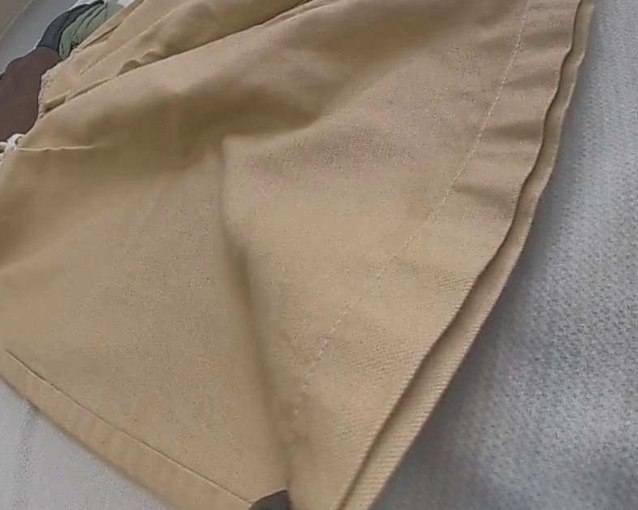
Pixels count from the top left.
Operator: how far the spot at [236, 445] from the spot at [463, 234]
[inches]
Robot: 3.4 in.
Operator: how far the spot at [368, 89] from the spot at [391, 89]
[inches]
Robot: 0.4 in.
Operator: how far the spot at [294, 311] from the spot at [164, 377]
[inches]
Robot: 2.5 in.
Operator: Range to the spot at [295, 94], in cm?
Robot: 16.4 cm.
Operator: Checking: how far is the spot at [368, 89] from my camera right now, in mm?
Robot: 152 mm.
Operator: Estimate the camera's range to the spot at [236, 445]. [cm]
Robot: 11.5 cm.
